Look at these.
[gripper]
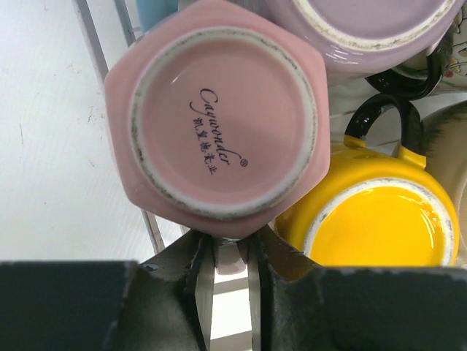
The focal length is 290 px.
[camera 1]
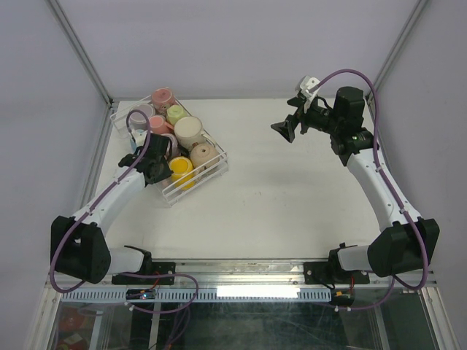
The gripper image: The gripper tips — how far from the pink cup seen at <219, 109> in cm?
7.4
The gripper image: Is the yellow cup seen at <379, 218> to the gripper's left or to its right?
right
